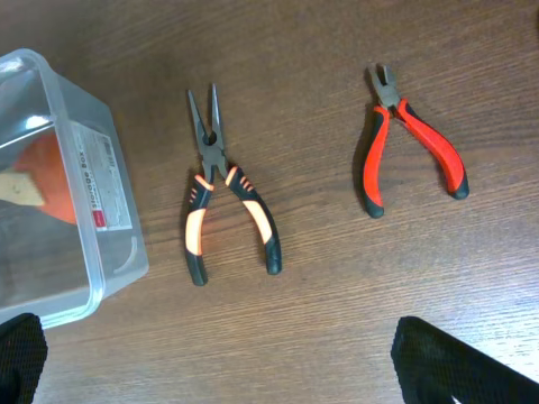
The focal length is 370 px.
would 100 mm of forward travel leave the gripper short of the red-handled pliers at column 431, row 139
Yes

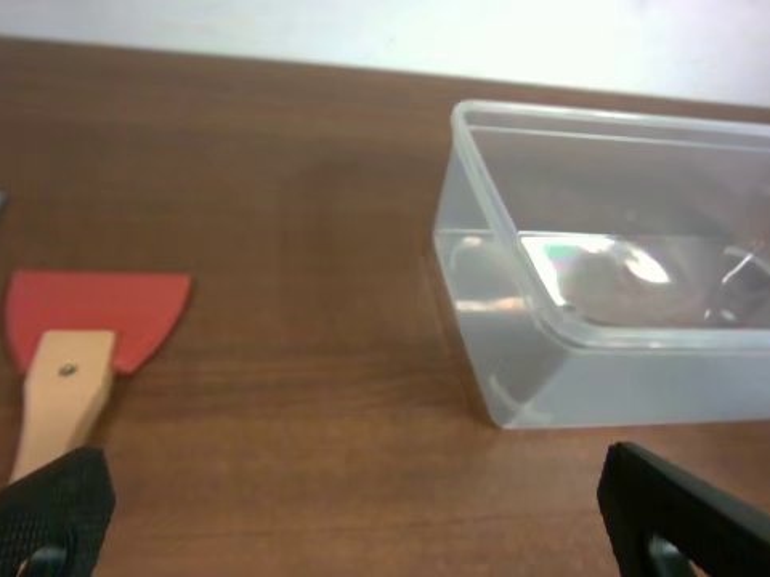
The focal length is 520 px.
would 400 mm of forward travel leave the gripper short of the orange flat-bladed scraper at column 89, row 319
No

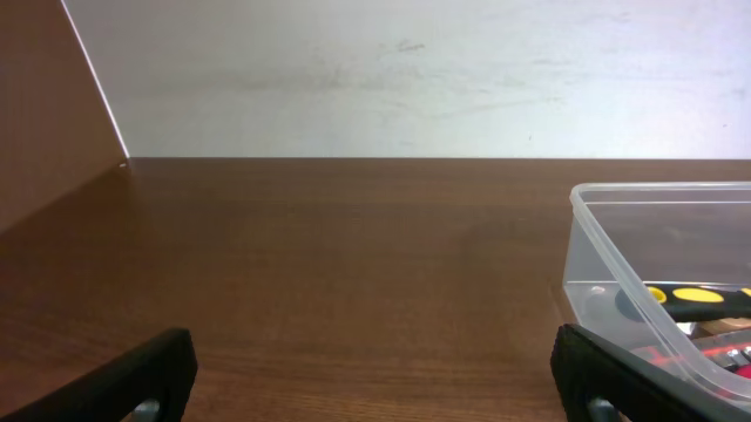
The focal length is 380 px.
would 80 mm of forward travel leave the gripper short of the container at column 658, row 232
Yes

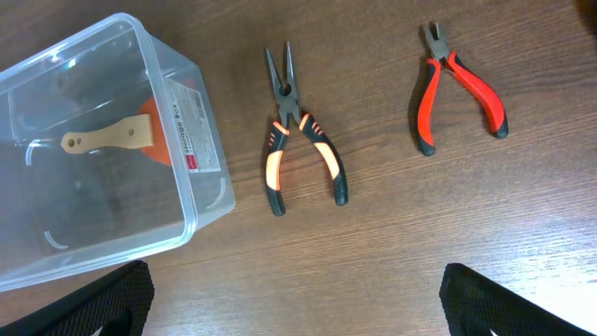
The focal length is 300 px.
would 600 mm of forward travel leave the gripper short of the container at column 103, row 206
No

